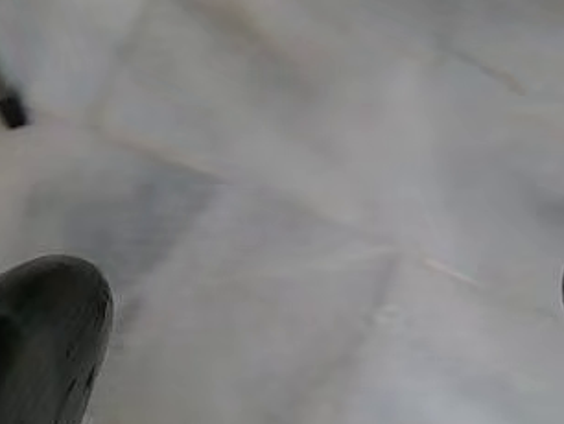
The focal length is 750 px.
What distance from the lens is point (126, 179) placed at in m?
0.683

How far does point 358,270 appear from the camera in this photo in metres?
0.659

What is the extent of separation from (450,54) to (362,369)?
306mm

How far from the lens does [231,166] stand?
68.3 centimetres

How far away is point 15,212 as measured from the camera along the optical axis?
2.239 feet

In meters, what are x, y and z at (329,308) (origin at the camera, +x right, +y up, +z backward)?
(0.041, -0.086, -0.652)

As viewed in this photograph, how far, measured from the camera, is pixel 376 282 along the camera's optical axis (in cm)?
65.6

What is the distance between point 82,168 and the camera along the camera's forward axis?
0.688 meters

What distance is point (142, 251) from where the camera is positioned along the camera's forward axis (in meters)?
0.666

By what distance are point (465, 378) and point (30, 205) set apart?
1.383ft

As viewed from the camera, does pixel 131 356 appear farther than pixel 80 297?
Yes

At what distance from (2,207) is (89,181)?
0.087 m

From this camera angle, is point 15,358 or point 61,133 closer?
point 15,358

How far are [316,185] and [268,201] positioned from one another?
0.046 meters

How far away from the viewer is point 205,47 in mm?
717

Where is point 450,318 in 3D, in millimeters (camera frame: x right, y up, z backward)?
(147, -93, -648)

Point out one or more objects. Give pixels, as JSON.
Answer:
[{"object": "floor", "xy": [426, 107]}]

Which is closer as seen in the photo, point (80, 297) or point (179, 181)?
point (80, 297)
